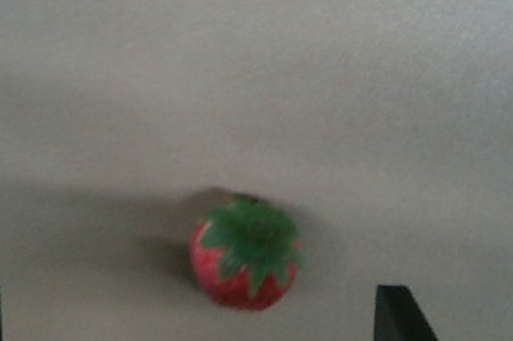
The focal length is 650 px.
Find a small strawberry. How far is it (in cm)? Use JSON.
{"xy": [244, 244], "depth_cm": 17.8}
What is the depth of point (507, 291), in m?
0.204
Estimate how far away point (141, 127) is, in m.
0.195
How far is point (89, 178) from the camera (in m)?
0.197
